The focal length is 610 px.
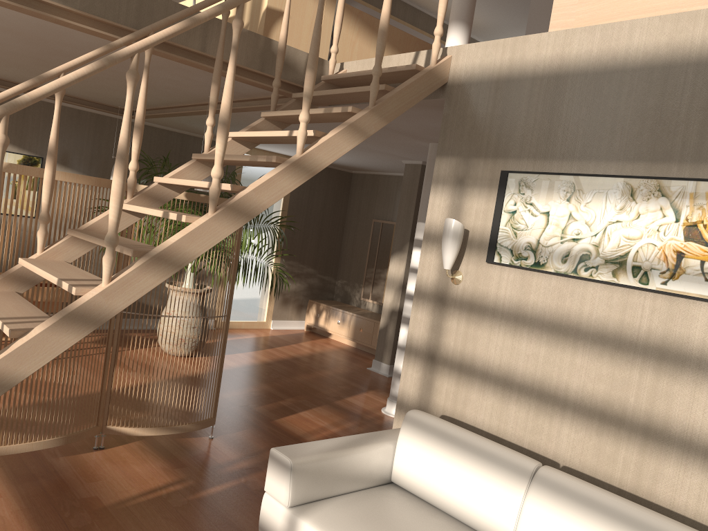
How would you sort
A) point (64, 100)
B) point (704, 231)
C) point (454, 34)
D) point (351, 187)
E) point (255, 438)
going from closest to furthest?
point (704, 231)
point (255, 438)
point (454, 34)
point (64, 100)
point (351, 187)

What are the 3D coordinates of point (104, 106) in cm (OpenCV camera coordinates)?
(-268, -172, 660)

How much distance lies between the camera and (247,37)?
3838 millimetres

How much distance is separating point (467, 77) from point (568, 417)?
189cm

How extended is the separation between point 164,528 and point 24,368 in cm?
119

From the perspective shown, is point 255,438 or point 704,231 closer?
point 704,231

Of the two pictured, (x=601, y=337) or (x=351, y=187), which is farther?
(x=351, y=187)

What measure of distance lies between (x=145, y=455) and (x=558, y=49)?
3.29m

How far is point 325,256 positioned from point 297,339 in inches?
58.7

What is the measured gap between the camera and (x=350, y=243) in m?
9.07

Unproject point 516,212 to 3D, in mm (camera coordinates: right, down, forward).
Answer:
(830, -270, 3124)

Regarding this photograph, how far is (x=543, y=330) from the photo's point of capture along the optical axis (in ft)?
9.79

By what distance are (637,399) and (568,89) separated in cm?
148

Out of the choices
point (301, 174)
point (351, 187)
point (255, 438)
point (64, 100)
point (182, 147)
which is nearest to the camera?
point (301, 174)

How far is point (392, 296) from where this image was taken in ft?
22.6

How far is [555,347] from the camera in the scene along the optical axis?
293 cm

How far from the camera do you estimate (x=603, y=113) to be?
2.84m

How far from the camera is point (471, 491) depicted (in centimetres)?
263

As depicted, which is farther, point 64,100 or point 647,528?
point 64,100

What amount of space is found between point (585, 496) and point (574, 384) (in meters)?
0.63

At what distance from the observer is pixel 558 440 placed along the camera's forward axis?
2.89 meters

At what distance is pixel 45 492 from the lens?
124 inches

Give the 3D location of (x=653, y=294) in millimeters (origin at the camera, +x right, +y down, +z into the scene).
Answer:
(1278, 125, 2614)
